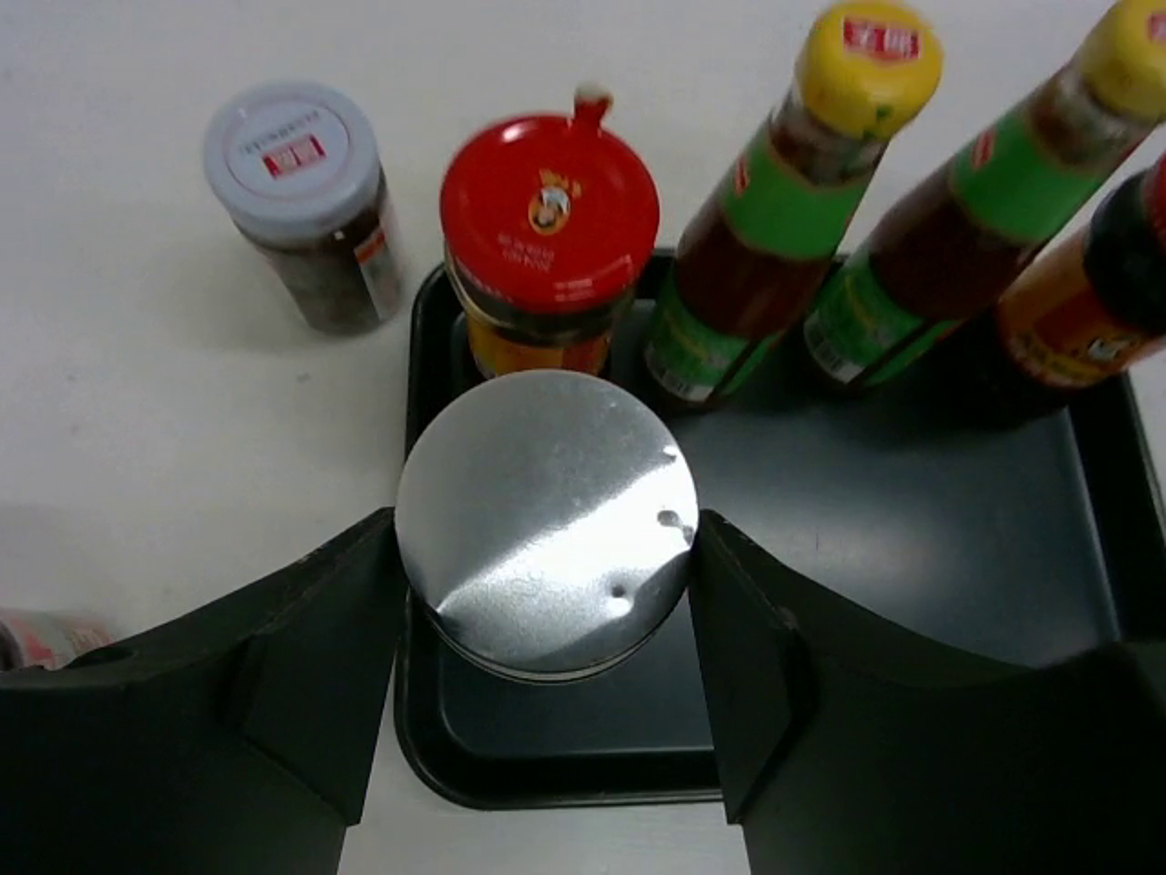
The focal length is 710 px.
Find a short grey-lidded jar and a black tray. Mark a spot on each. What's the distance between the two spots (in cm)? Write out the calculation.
Short grey-lidded jar: pixel (549, 493), depth ≈ 13.2 cm
Black tray: pixel (1010, 545), depth ≈ 33.3 cm
Gap across the image ≈ 21.6 cm
Depth gap = 33.3 − 13.2 = 20.1 cm
Total distance = √(gap across the image² + depth gap²) = √(21.6² + 20.1²) = 29.5 cm
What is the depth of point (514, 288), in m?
0.202
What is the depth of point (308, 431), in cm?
32.3
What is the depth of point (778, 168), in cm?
19.4
